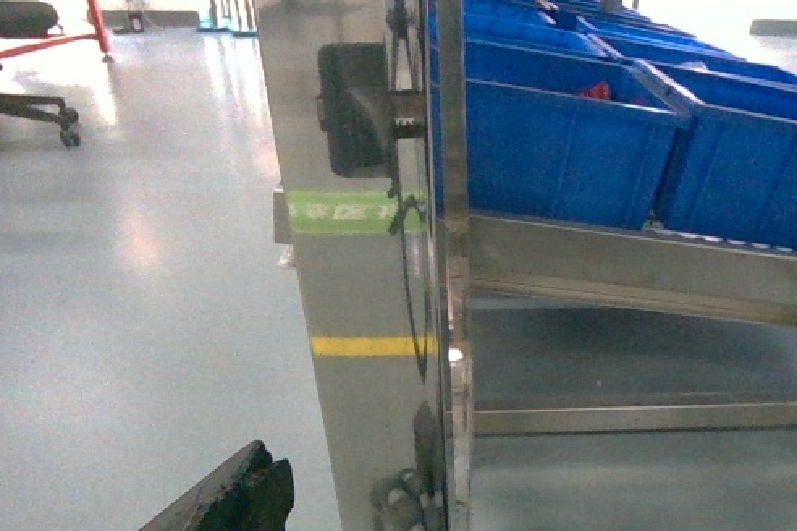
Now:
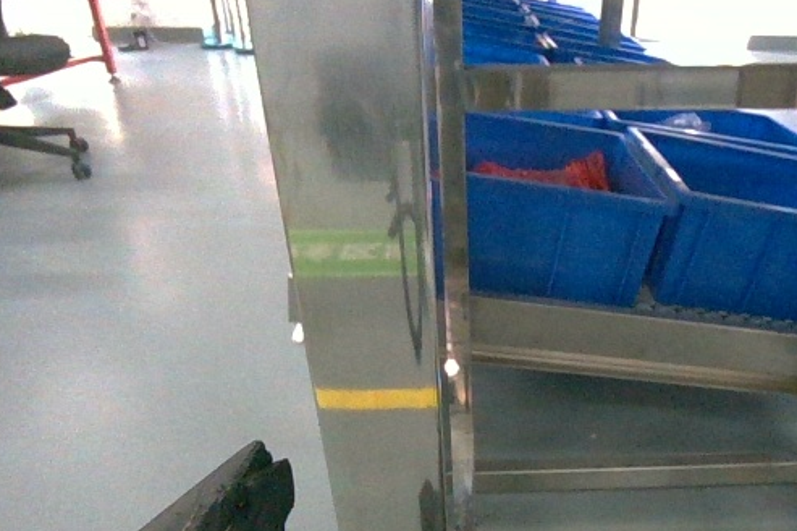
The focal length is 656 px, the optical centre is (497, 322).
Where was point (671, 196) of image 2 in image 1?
[683, 110]
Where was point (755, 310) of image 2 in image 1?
[772, 238]
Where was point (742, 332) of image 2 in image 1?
[759, 258]
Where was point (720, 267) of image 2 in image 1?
[735, 190]
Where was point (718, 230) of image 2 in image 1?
[733, 147]
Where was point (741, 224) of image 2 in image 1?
[758, 140]
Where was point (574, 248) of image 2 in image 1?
[580, 166]
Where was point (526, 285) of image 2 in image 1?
[529, 208]
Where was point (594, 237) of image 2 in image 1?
[601, 153]
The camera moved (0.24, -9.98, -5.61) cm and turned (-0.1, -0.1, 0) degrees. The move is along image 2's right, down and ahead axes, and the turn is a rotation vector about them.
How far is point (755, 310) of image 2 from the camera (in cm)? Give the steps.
Same point in image 1: (772, 238)
Lens distortion: small
Without the rotation = (772, 238) rotated by (0.1, 0.1, 0) degrees = (773, 237)
Shift in y = 237 - 310 = -73 px
Pixels from centre = 237 - 322 = -85 px
Depth = (focal length * move down - pixels from centre * move ahead) / shift = (656 * (-9.98) - (-85) * (-5.61)) / (-73) = (-6546.88 - 476.85) / (-73) = -7023.73 / (-73) = 96.2 cm
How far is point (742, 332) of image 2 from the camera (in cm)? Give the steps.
Same point in image 1: (759, 258)
Lens distortion: small
Without the rotation = (759, 258) rotated by (0.1, 0.1, 0) degrees = (760, 257)
Shift in y = 257 - 332 = -75 px
Pixels from centre = 257 - 322 = -65 px
Depth = (focal length * move down - pixels from centre * move ahead) / shift = (656 * (-9.98) - (-65) * (-5.61)) / (-75) = (-6546.88 - 364.65) / (-75) = -6911.53 / (-75) = 92.2 cm
